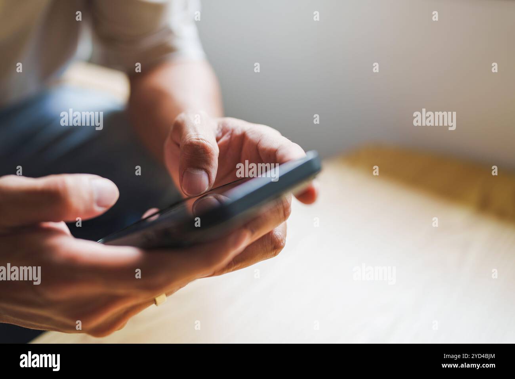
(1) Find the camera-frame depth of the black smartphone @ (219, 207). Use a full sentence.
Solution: In camera coordinates, the black smartphone @ (219, 207) has a depth of 32.4 cm.
